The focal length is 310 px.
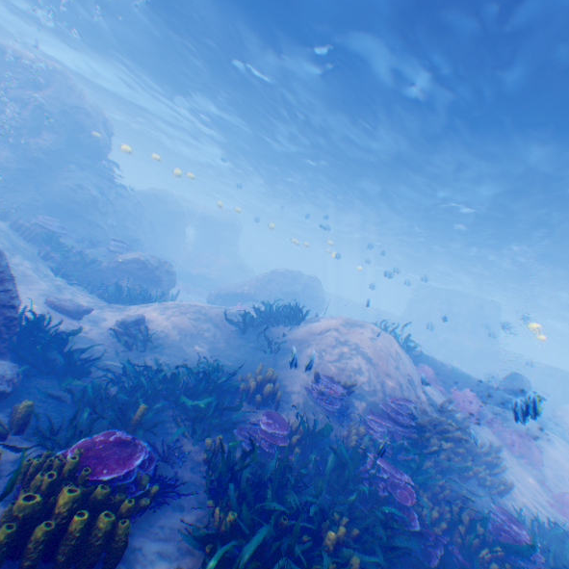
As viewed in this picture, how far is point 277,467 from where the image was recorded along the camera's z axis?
5277 mm

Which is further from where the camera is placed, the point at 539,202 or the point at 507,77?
the point at 539,202

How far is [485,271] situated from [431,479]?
27.9m

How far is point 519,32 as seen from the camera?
8478 millimetres

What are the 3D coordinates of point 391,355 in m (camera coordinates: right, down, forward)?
(3.73, 2.48, 10.57)

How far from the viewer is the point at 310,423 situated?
8.21 meters

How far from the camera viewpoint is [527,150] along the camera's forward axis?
12444 millimetres

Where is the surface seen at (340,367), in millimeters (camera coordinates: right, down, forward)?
(1760, 2597, 9543)

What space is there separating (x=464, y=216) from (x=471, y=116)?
959cm

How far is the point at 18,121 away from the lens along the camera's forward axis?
1587 cm

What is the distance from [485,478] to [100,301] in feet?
48.5

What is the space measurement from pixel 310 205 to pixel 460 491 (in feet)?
91.0

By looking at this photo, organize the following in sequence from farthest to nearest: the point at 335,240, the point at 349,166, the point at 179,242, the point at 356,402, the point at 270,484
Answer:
the point at 335,240, the point at 179,242, the point at 349,166, the point at 356,402, the point at 270,484

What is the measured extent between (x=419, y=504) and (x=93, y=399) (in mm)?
7229

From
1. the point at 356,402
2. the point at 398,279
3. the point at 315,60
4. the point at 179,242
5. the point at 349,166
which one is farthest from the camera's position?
the point at 398,279

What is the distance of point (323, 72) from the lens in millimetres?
13073

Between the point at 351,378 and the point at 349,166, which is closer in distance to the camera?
the point at 351,378

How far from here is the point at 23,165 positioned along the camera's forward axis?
53.7 ft

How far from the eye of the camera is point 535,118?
35.6 ft

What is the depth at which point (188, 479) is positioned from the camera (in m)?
5.33

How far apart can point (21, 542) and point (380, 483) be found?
5953mm

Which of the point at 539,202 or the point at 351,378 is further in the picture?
the point at 539,202

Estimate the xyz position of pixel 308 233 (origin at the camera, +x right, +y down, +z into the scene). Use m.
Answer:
(3.63, -7.50, 45.66)
